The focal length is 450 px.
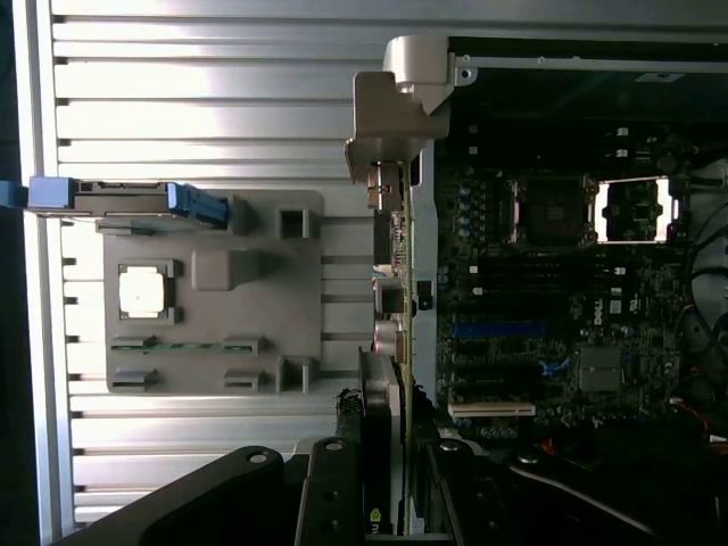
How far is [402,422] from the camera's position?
0.437ft

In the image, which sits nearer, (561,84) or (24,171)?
(561,84)

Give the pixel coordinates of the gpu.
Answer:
[394,297]

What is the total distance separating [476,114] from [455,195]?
0.254ft

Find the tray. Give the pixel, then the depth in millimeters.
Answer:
(299, 324), 455 millimeters

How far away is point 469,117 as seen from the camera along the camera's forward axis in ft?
1.40

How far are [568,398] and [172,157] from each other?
471mm

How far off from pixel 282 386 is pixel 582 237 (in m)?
0.33

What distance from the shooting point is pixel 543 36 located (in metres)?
0.45

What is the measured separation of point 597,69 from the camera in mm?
299

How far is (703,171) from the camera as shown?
0.46 m

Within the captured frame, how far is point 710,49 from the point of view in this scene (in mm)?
296

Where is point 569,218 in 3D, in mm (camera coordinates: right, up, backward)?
(205, 59, -443)

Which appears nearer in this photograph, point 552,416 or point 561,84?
point 561,84

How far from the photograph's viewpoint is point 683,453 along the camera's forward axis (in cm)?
38.6

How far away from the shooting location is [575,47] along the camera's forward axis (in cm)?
29.1

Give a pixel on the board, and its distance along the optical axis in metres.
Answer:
[545,320], 0.450 metres

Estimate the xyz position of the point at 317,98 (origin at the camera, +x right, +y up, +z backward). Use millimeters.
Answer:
(-45, 180, -447)

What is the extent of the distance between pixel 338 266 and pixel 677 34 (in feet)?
1.36
